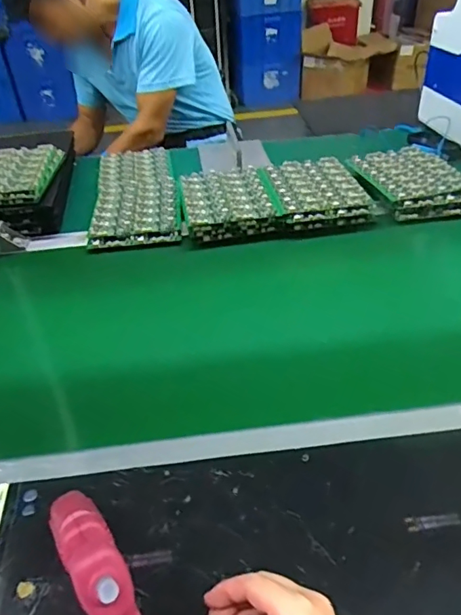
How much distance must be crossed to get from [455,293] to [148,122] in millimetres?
822

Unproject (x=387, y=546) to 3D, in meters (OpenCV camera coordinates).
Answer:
(0.135, 0.206, 0.436)

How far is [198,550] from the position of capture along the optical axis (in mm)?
434

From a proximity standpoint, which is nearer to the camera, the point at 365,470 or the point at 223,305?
the point at 365,470

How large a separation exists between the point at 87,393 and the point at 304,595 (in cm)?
69.2

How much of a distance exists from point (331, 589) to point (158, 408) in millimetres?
615

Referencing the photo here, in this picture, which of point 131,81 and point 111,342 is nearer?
point 111,342

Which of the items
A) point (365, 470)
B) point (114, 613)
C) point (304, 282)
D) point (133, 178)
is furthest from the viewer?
point (304, 282)

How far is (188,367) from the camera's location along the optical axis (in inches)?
39.52

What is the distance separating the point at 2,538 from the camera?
44.8 centimetres

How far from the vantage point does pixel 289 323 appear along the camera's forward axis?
109.5 centimetres

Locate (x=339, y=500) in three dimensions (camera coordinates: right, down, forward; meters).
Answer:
(0.100, 0.176, 0.462)

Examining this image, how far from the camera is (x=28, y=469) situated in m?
0.499

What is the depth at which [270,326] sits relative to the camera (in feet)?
3.551

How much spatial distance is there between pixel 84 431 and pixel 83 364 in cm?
13.7

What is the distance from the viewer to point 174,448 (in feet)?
1.678

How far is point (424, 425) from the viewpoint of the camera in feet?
1.673

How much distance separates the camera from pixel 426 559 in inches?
16.88

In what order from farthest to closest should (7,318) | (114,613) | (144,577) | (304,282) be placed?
1. (304,282)
2. (7,318)
3. (144,577)
4. (114,613)

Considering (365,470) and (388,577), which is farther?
(365,470)

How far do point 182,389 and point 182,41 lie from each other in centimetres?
80.8

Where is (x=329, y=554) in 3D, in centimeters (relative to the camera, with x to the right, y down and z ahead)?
(8.4, 21.0, 43.2)

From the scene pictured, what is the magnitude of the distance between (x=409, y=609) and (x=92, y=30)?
1.275 metres
